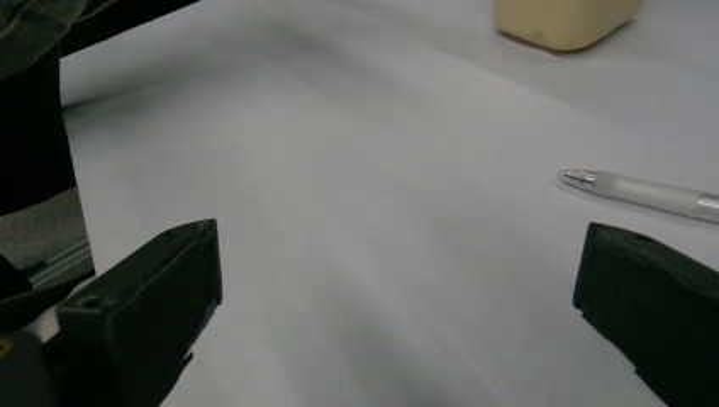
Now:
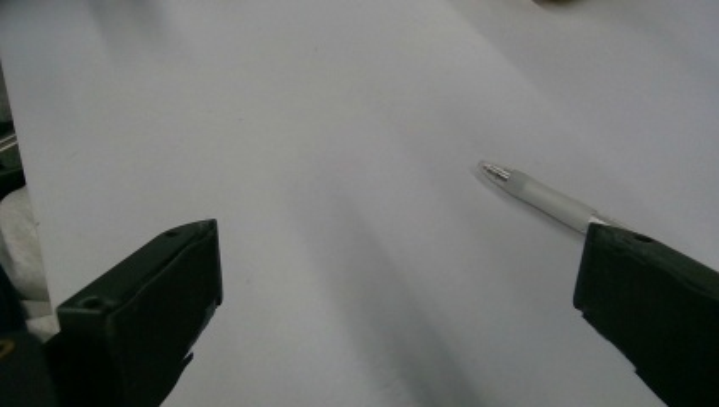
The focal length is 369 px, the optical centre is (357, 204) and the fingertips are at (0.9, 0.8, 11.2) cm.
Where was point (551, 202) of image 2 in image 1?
[650, 194]
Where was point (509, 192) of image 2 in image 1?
[599, 194]
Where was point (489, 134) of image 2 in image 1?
[558, 151]
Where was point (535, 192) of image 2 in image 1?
[628, 188]
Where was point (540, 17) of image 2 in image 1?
[564, 64]
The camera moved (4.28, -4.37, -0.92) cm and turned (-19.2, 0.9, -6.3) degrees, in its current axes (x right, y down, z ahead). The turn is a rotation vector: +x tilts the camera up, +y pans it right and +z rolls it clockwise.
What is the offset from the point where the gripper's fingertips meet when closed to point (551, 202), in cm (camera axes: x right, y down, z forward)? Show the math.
Match in image 1: (650, 194)
Lens distortion: small
Without the rotation = (650, 194) rotated by (19.2, -0.9, 6.3) degrees = (662, 100)
Disparity in x = 662 − 551 = 111 px
Pixels from centre = 662 − 357 = 305 px
Depth = (focal length × move right − pixels from centre × move ahead) / disparity = (369 × 4.28 − 305 × (-0.92)) / 111 = (1579.32 − (-280.6)) / 111 = 1859.92 / 111 = 16.8 cm
Right of the camera = (x − centre x) × depth / focal length = (551 − 357) × 16.8 / 369 = 8.8 cm
Down from the camera = (y − centre y) × depth / focal length = (202 − 204) × 16.8 / 369 = -0.1 cm
From the fingertips = (right, down, depth) − fingertips = (8.8, -0.1, 16.8) − (0.9, 0.8, 11.2) = (7.9, -0.9, 5.6) cm
Between the fingers? no
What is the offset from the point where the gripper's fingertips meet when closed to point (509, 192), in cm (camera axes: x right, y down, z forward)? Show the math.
Match in image 1: (599, 194)
Lens distortion: small
Without the rotation = (599, 194) rotated by (19.2, -0.9, 6.3) degrees = (610, 94)
Disparity in x = 610 − 509 = 101 px
Pixels from centre = 610 − 357 = 253 px
Depth = (focal length × move right − pixels from centre × move ahead) / disparity = (369 × 4.28 − 253 × (-0.92)) / 101 = (1579.32 − (-232.76)) / 101 = 1812.08 / 101 = 17.9 cm
Right of the camera = (x − centre x) × depth / focal length = (509 − 357) × 17.9 / 369 = 7.4 cm
Down from the camera = (y − centre y) × depth / focal length = (192 − 204) × 17.9 / 369 = -0.6 cm
From the fingertips = (right, down, depth) − fingertips = (7.4, -0.6, 17.9) − (0.9, 0.8, 11.2) = (6.5, -1.4, 6.7) cm
Between the fingers? no
